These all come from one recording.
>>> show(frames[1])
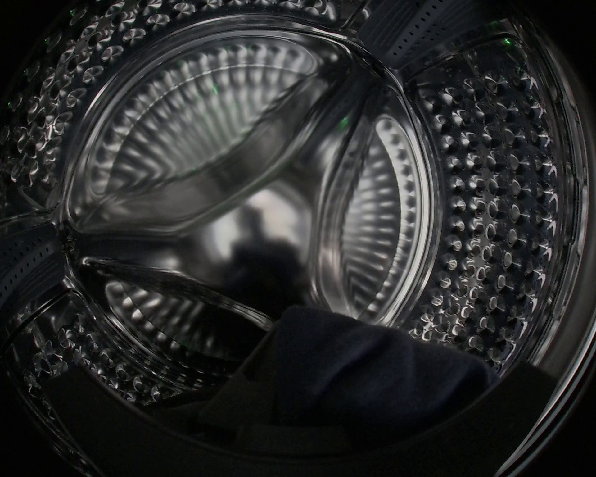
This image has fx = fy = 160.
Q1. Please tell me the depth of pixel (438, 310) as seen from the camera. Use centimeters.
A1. 17.4

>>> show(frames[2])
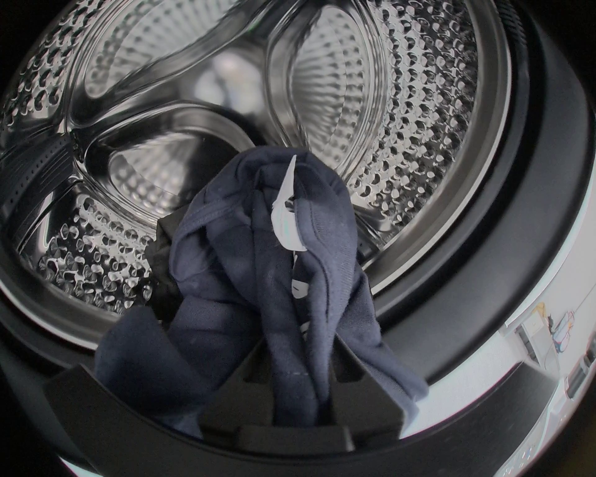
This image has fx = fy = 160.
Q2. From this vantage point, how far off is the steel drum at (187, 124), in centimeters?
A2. 14.5

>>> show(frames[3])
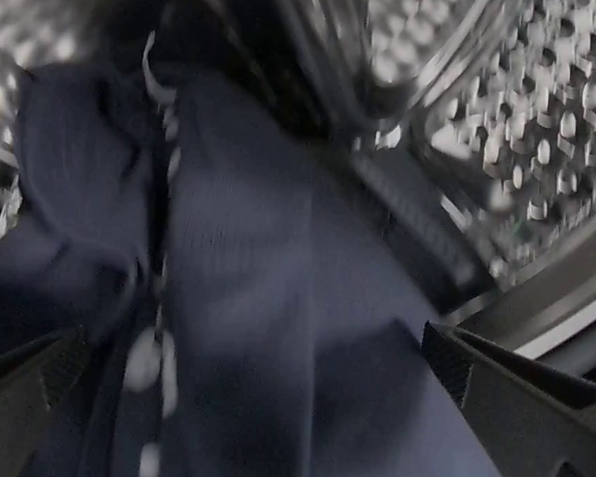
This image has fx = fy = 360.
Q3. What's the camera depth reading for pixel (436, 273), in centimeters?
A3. 22.2

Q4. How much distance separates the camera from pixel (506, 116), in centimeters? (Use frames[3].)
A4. 24.8

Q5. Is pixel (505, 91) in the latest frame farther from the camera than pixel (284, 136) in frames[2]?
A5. yes

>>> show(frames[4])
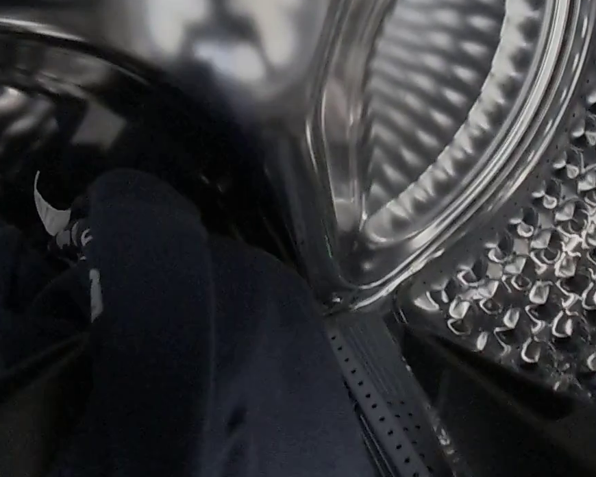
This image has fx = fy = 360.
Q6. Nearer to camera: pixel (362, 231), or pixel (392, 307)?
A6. pixel (362, 231)

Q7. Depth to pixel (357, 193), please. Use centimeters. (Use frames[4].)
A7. 23.3

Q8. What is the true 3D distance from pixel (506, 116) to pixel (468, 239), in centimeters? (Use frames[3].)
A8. 10.8

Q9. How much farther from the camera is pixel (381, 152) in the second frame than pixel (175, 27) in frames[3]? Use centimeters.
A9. 6.1

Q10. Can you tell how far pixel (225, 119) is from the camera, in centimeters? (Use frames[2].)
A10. 15.6

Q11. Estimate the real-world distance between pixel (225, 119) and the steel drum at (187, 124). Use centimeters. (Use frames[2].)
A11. 4.8

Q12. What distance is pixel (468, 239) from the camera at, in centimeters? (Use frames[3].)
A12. 22.5

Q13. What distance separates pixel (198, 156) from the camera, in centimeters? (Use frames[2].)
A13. 18.2

